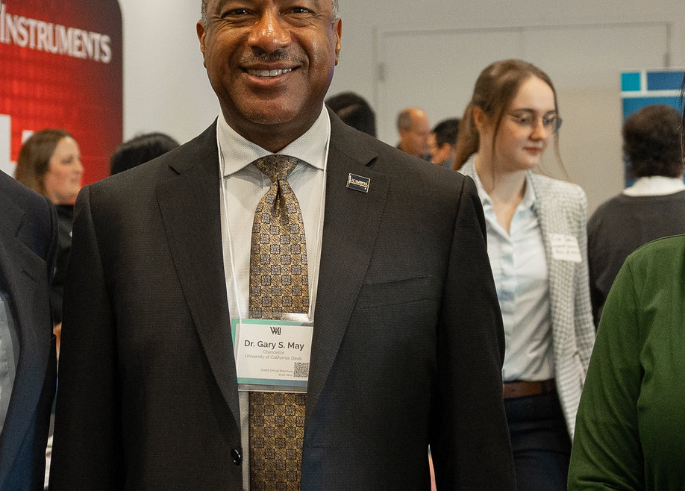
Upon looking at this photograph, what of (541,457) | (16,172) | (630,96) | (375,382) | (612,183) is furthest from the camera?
(612,183)

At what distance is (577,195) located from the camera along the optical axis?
3.68 metres

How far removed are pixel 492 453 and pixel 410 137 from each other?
7221mm

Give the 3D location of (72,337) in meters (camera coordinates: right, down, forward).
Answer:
(-0.38, 0.13, 1.88)

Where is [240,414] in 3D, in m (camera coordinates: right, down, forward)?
(-0.14, 0.23, 1.83)

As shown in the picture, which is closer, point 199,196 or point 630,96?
point 199,196

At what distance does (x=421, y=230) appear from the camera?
1886mm

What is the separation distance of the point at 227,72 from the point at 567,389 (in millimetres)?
1781

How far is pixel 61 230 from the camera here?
202 inches

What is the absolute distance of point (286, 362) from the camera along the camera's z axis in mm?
1828

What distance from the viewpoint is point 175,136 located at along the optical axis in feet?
26.0

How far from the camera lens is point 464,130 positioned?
3.88 metres

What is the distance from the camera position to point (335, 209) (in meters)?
1.88

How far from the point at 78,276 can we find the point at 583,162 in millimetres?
8347

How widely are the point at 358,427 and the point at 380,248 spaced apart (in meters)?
0.25

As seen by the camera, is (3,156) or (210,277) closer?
(210,277)

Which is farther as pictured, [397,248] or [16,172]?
[16,172]

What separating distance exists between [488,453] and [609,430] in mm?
170

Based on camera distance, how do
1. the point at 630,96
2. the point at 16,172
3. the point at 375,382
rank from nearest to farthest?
1. the point at 375,382
2. the point at 16,172
3. the point at 630,96

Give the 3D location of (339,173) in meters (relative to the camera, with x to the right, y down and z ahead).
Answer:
(0.00, -0.10, 1.92)

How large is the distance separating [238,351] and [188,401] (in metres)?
0.09

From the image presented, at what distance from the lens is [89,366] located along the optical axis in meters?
1.86

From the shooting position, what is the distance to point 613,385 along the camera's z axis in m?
1.87
